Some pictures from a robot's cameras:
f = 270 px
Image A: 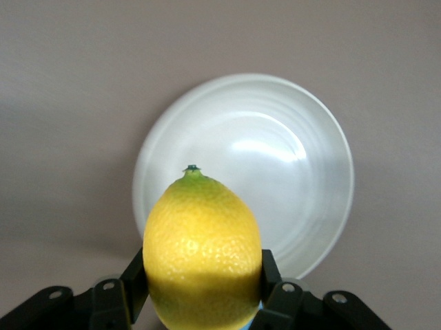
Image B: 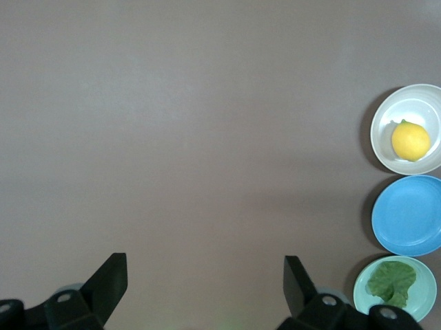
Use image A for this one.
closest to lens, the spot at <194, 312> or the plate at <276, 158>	the spot at <194, 312>
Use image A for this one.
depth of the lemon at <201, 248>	12 cm
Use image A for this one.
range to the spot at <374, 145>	29 cm
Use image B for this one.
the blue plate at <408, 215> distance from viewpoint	63 cm
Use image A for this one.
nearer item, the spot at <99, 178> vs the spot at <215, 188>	the spot at <215, 188>
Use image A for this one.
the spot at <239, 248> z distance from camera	12 cm
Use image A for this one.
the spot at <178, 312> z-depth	12 cm
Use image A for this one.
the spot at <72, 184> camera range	22 cm
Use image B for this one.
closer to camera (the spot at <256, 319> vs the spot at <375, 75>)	the spot at <375, 75>
